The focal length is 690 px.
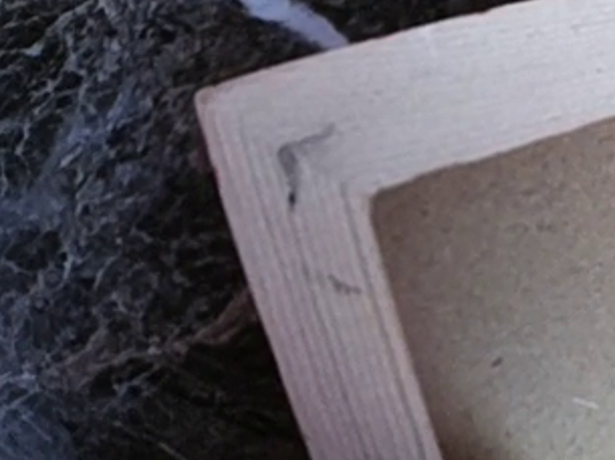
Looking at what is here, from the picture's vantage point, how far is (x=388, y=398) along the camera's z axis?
80mm

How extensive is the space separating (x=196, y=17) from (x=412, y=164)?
3.6cm

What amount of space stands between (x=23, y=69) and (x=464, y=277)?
0.066m

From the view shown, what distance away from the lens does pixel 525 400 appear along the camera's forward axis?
9.3 cm

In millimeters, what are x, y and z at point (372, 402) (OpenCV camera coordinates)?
(7, 20, 80)

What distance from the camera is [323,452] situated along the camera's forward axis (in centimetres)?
8.0

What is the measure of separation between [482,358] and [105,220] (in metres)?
0.054

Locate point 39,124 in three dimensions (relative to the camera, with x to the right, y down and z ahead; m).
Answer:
(-0.037, -0.014, 0.089)

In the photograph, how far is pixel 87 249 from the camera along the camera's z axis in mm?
92

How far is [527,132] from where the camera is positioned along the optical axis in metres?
0.076

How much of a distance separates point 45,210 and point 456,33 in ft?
0.192

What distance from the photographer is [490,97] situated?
0.075m

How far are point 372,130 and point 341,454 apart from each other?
0.126 feet

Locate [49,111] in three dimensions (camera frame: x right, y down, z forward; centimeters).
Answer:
(-3.5, -1.5, 8.9)

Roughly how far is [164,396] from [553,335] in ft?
0.183

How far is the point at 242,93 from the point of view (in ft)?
0.239

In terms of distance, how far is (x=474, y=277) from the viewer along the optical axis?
0.294ft

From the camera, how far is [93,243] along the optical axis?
92 mm
